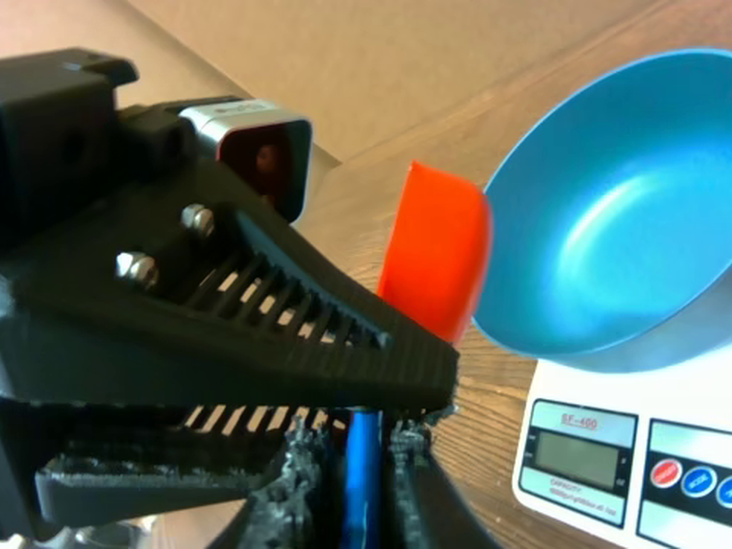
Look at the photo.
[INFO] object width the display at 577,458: 2.1 centimetres
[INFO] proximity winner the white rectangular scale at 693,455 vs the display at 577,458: The white rectangular scale
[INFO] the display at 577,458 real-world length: 4.6 centimetres
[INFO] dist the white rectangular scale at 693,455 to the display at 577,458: 6.0 centimetres
